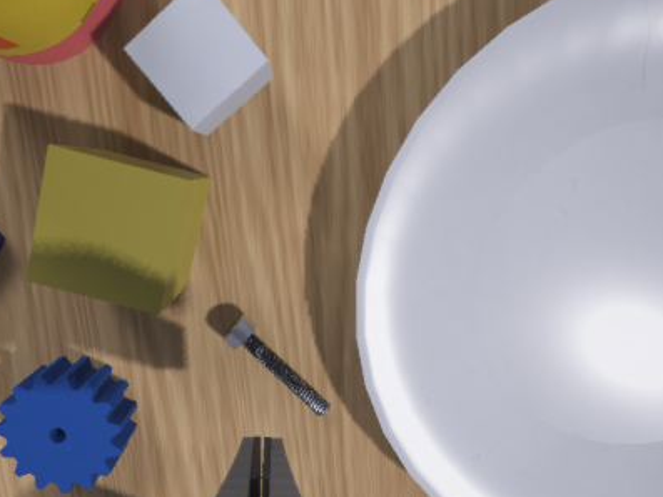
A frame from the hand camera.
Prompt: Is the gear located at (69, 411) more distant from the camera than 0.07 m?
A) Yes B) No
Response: A

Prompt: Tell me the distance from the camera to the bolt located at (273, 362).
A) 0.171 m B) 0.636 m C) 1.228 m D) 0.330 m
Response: A

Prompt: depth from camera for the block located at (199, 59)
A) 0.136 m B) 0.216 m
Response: A

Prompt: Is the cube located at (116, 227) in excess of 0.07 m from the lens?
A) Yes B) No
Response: A

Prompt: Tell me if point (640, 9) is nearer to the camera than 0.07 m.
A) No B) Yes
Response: A

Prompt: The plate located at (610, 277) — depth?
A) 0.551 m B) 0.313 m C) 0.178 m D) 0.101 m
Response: C

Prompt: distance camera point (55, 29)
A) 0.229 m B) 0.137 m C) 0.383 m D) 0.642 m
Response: B

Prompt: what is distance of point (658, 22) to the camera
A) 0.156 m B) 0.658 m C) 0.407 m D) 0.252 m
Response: A

